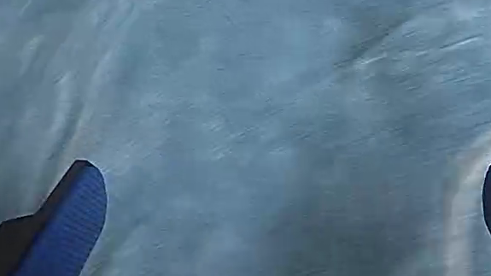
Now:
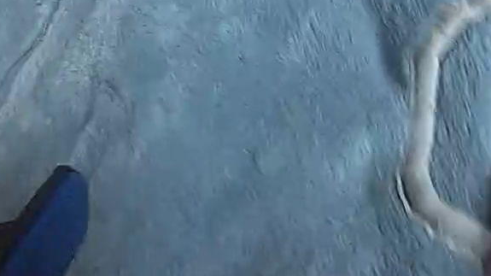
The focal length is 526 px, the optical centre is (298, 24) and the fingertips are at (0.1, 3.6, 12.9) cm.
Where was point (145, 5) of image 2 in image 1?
[175, 105]
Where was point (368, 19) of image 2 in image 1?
[402, 144]
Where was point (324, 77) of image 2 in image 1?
[358, 197]
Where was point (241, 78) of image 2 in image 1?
[276, 190]
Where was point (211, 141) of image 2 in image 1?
[249, 251]
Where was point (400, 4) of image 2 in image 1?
[434, 134]
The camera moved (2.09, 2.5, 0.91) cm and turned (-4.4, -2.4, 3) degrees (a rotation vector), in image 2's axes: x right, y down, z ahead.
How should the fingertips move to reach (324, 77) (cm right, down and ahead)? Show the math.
In image 1: (358, 197)
Lens distortion: too large to triangulate
Depth ≈ 14.0 cm
Right of the camera = (x - centre x) · depth / focal length = (324 - 298) · 14.0 / 526 = 0.7 cm
Down from the camera = (y - centre y) · depth / focal length = (77 - 24) · 14.0 / 526 = 1.4 cm
Offset = (right, down, depth) - fingertips = (0.7, 1.4, 14.0) - (0.1, 3.6, 12.9) = (0.6, -2.2, 1.1) cm
Between the fingers? no
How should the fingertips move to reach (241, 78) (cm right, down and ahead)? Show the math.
In image 1: (276, 190)
Lens distortion: too large to triangulate
Depth ≈ 14.9 cm
Right of the camera = (x - centre x) · depth / focal length = (241 - 298) · 14.9 / 526 = -1.6 cm
Down from the camera = (y - centre y) · depth / focal length = (78 - 24) · 14.9 / 526 = 1.5 cm
Offset = (right, down, depth) - fingertips = (-1.6, 1.5, 14.9) - (0.1, 3.6, 12.9) = (-1.7, -2.1, 2.0) cm
Between the fingers? no
